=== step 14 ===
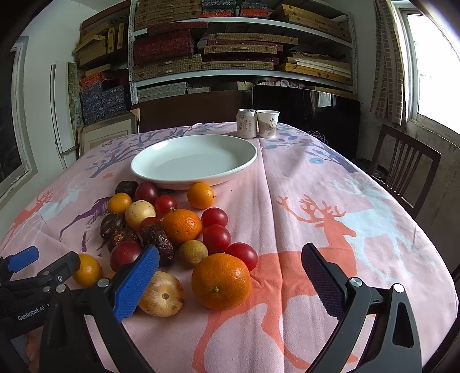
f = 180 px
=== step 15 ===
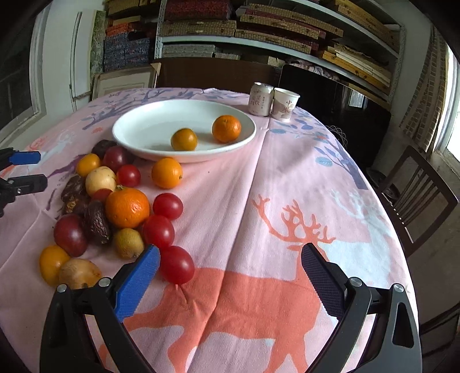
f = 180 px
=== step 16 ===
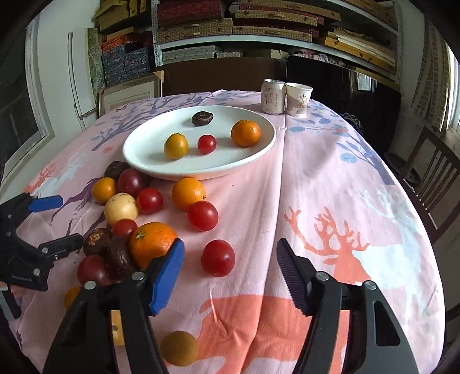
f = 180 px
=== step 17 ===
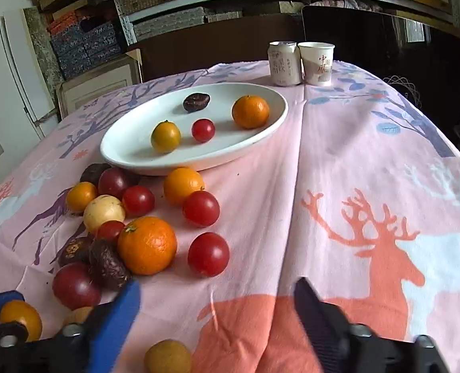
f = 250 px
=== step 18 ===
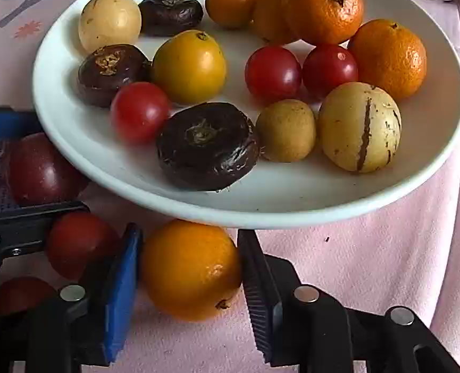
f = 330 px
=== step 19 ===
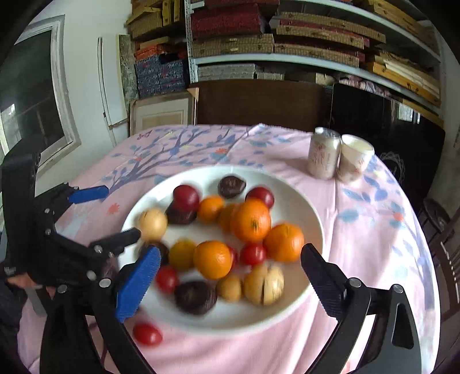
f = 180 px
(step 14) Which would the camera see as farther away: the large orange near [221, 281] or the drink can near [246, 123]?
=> The more distant is the drink can.
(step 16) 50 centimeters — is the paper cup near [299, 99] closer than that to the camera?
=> Yep.
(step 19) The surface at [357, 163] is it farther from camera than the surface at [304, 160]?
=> Nope.
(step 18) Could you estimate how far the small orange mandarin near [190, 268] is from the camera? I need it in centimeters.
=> It's 10.2 centimeters away.
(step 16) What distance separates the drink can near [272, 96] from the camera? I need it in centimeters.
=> Roughly 38.7 centimeters.
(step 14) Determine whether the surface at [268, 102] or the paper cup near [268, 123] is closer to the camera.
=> Going with the paper cup near [268, 123].
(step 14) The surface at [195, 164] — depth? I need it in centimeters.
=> 36.1 centimeters, roughly.
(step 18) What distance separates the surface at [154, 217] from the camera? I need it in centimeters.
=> 14.2 centimeters.
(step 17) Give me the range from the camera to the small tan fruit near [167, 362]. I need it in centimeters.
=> Roughly 10.2 centimeters.
